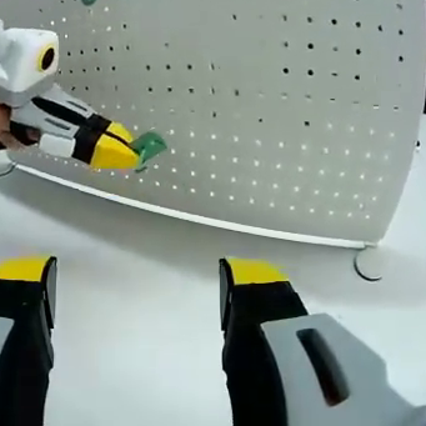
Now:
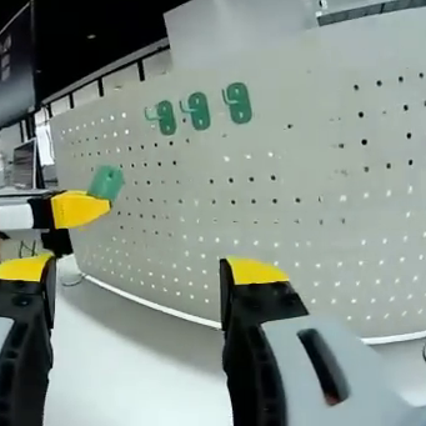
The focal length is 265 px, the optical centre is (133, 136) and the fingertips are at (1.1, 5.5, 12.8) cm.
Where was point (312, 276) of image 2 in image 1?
[251, 174]
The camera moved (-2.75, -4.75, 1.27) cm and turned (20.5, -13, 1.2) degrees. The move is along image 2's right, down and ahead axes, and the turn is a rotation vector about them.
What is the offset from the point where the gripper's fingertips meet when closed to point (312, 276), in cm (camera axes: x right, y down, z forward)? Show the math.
Same point in image 1: (251, 174)
Lens distortion: too large to triangulate
Estimated depth ≈ 21.4 cm
Right of the camera ≈ 20.0 cm
Down from the camera ≈ 15.7 cm
From the fingertips = (right, down, depth) − fingertips = (20.0, 15.7, 21.4) − (1.1, 5.5, 12.8) = (18.9, 10.2, 8.6) cm
Is that point where the fingertips would close? no
